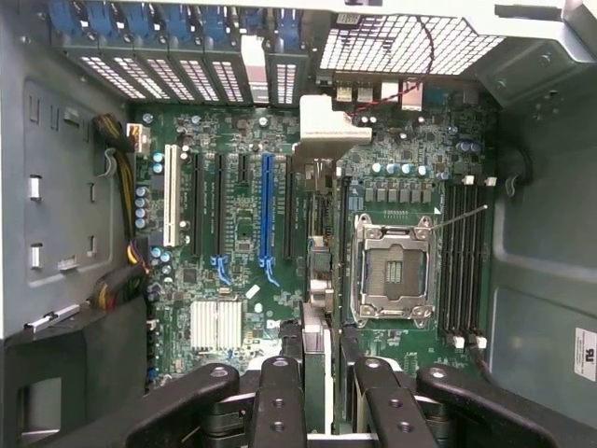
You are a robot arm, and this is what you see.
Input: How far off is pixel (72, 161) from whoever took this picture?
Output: 9.3 inches
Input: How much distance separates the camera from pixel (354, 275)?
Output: 12.9 inches
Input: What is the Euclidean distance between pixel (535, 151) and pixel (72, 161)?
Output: 13.2 inches
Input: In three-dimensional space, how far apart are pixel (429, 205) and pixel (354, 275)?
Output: 3.6 inches
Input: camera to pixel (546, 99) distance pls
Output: 9.9 inches
